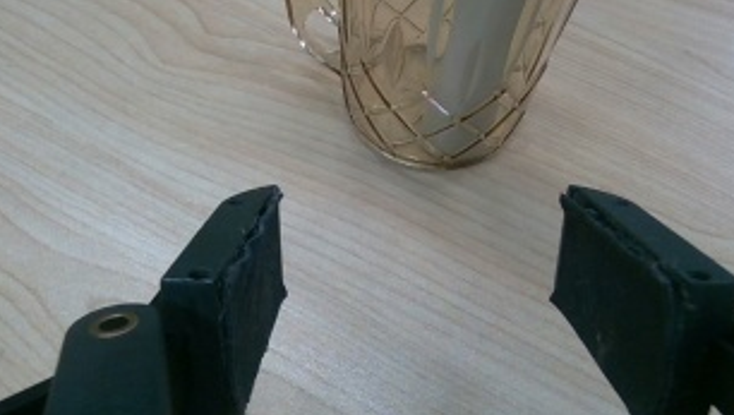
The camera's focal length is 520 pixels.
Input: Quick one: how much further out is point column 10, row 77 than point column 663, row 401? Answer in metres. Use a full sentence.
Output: Behind point column 663, row 401, at a greater camera distance, sits point column 10, row 77, by 0.137 m.
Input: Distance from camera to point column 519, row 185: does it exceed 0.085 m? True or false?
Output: true
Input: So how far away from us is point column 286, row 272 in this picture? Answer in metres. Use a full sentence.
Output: The camera depth at point column 286, row 272 is 0.167 m.
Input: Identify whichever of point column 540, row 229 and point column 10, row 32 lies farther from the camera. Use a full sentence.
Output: In this photo, of point column 540, row 229 and point column 10, row 32, the more distant one is point column 10, row 32.
